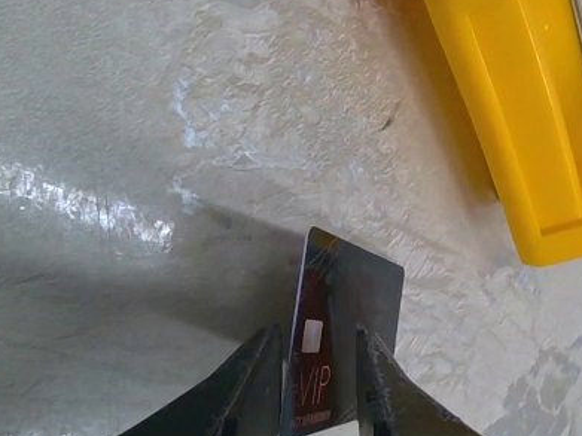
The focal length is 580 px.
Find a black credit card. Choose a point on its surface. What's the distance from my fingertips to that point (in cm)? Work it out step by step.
Where the fingertips would meet: pixel (316, 341), depth ≈ 14.8 cm
Black credit card: pixel (350, 289), depth ≈ 18.5 cm
Forward = object depth - fingertip depth = 18.5 - 14.8 = 3.7 cm
Right of the fingertips ≈ 0.9 cm
Down from the fingertips ≈ -1.1 cm
Total distance = √(forward² + right² + down²) = √(3.7² + 0.9² + (-1.1)²) = 4.0 cm
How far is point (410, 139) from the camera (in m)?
0.21
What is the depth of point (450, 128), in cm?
22.8
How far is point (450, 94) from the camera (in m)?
0.23
